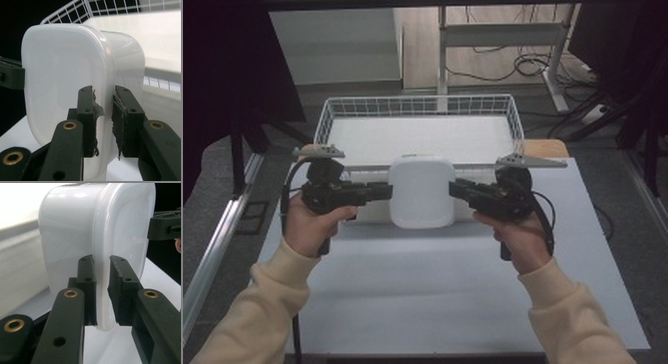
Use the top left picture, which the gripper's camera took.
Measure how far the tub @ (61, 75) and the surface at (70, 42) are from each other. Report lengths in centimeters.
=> 3.4
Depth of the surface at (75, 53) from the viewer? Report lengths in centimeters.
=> 11.7
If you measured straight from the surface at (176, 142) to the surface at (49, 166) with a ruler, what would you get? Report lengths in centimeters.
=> 4.4
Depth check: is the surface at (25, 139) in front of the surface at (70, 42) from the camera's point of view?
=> no
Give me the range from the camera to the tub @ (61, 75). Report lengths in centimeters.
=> 14.1
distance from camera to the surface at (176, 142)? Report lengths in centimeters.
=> 5.9
